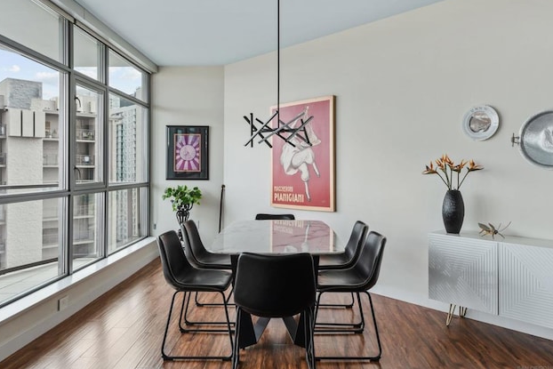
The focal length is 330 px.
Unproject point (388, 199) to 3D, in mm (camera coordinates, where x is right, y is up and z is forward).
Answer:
(1255, -168, 3690)

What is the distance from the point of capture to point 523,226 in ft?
9.37

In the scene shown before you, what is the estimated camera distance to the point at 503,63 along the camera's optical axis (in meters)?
2.94

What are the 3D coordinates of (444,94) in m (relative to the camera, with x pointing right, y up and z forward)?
(1.68, 0.90, 3.30)

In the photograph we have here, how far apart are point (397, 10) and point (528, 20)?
1.19 meters

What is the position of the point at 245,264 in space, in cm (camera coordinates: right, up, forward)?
(-19, -49, 201)

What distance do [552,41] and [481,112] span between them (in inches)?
28.4

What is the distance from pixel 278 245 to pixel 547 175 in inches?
91.2

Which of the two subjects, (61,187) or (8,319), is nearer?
(8,319)

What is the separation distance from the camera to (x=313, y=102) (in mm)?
4292

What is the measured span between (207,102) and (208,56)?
74cm

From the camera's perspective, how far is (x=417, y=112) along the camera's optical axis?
137 inches

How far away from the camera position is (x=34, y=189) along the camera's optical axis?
2944mm

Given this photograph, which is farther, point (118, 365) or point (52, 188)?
point (52, 188)

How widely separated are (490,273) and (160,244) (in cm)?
263

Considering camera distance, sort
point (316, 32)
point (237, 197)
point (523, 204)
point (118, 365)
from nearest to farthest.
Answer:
point (118, 365)
point (523, 204)
point (316, 32)
point (237, 197)

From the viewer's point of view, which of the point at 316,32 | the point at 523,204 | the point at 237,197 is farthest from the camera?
the point at 237,197

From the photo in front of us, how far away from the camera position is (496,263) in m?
2.67

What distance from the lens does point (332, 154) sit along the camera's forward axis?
4.14m

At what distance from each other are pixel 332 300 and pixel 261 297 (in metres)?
1.74

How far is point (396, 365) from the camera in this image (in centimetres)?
233

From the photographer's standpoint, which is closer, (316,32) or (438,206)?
(438,206)

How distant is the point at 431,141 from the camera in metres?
3.39
